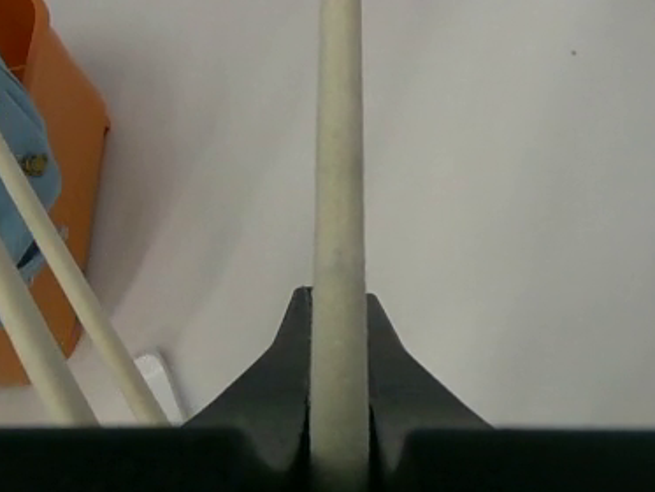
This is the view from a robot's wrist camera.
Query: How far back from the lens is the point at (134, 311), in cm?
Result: approx. 66.9 cm
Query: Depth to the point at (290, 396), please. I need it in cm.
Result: approx. 9.0 cm
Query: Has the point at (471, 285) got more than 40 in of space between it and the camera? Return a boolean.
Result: false
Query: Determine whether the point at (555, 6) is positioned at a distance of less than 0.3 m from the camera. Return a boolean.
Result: false
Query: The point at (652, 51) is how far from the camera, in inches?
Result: approx. 25.4 in
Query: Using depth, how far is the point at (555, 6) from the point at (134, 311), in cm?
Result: approx. 52.7 cm
